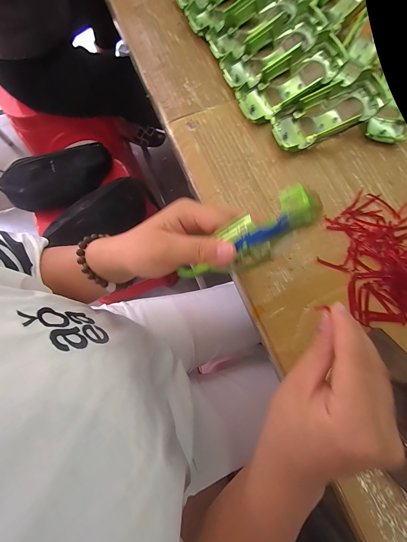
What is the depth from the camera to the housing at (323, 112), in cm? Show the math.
Edges: (276, 141), (383, 86)
Physical size across the line of sight ≈ 14.9 cm
Apparent size = sqrt((383 - 276)^2 + (141 - 86)^2) = 120 px
Focal length ≈ 240 px
Depth = focal length * physical size / apparent size = 240 * 14.9 / 120 = 29.8 cm
